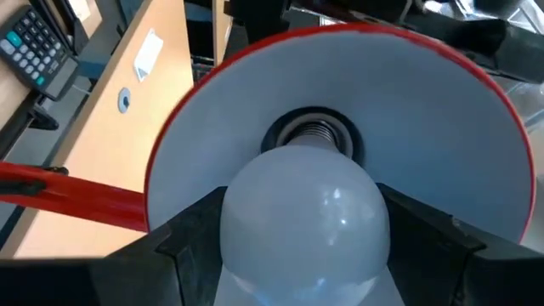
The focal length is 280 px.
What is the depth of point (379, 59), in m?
0.097
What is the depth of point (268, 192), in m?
0.082
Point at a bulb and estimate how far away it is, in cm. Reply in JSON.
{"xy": [307, 216], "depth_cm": 7.8}
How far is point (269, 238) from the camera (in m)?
0.078
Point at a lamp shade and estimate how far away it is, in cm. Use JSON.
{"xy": [408, 110], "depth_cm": 10.8}
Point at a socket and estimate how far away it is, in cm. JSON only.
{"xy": [280, 127], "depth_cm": 12.3}
